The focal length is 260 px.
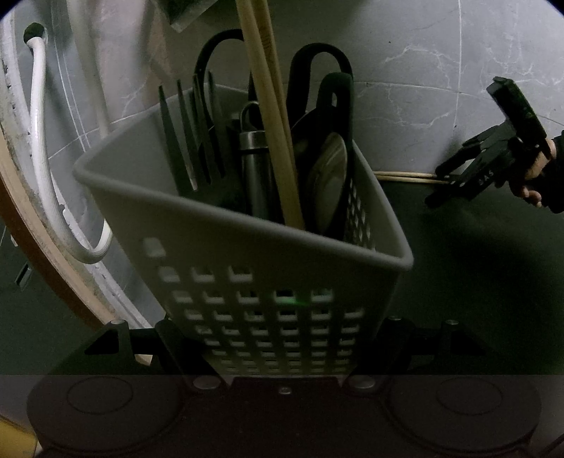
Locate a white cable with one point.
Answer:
[46, 169]

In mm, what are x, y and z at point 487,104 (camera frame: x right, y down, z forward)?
(321, -215, 284)

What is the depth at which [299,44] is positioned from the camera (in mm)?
263

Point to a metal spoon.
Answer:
(328,179)

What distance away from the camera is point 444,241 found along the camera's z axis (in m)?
0.254

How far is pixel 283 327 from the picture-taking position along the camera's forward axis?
0.078 metres

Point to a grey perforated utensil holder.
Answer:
[246, 253]

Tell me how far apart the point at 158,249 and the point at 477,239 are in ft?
1.053

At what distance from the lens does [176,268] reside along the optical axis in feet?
0.211

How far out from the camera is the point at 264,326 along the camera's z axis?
7.8 cm

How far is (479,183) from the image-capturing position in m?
0.225

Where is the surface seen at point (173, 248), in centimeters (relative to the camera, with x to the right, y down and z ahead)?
(-2.7, 0.2, 6.0)

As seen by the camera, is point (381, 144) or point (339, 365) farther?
point (381, 144)

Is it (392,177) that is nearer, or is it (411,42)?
(411,42)

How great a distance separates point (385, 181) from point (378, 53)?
185 mm

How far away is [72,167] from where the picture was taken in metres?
0.324

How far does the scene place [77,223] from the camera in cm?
34.7

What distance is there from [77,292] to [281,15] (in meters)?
0.564

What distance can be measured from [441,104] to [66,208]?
2.000 ft

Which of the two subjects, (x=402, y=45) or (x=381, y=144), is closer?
(x=402, y=45)
